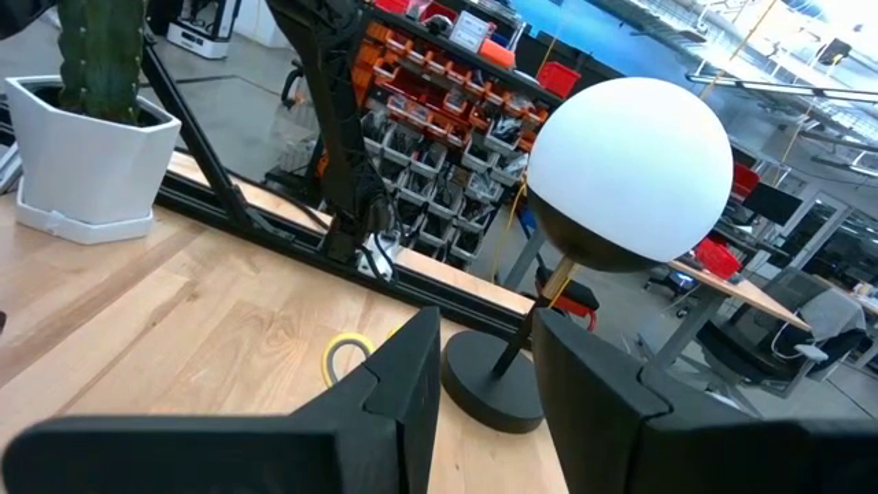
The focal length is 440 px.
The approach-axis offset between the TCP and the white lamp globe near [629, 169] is 30 cm.
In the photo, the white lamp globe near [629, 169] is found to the right of the gripper.
